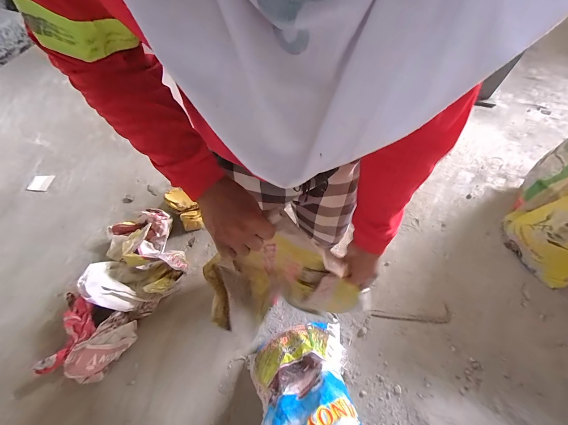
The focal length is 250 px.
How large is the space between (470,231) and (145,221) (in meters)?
1.58

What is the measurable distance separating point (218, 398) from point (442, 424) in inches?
30.95

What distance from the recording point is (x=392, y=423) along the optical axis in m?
0.87

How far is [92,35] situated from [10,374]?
139.5 centimetres

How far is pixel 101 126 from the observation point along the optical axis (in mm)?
1570

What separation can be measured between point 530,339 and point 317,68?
1369 mm

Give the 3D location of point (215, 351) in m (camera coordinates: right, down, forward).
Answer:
(-0.273, 0.558, 1.011)

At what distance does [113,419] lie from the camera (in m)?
0.88

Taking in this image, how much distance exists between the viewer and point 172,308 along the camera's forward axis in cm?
109.9

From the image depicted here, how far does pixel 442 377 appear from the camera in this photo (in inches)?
37.00

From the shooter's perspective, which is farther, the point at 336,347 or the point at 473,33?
the point at 336,347

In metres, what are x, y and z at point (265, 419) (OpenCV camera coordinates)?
(-0.047, 0.543, 0.659)

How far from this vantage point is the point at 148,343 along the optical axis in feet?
3.32

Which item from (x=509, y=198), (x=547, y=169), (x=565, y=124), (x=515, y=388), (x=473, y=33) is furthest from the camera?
(x=565, y=124)

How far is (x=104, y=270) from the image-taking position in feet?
3.40

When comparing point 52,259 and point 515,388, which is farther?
point 52,259

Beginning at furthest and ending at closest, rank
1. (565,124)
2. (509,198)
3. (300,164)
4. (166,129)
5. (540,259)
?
(565,124)
(509,198)
(540,259)
(166,129)
(300,164)

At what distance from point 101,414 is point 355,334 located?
964 mm

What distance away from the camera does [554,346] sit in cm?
98.6

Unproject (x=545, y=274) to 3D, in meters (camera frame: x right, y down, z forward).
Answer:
(1.108, 0.262, 1.067)

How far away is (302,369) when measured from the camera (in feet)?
2.49

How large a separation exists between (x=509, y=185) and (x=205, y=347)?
1.71m
